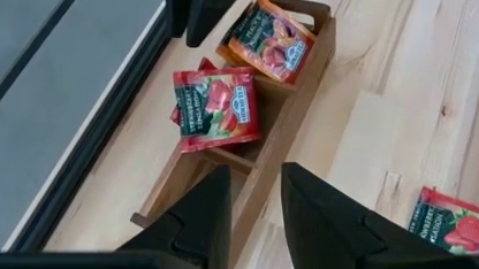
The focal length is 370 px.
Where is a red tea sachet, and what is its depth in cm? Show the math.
Pixel: (215, 92)
Edges: (180, 112), (256, 105)
Size in the image = √((256 − 180)² + (112 − 105)²) = 76 px
True size ≈ 6.7 cm
Distance from the camera = focal length × true size / size in the image = 370 × 6.7 / 76 = 32.6 cm
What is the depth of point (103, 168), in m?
0.39
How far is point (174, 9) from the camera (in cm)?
28.7
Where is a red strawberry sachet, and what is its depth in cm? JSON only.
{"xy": [466, 229], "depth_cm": 27.6}
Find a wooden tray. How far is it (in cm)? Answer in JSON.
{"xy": [282, 106], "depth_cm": 34.1}
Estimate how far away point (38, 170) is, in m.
1.50
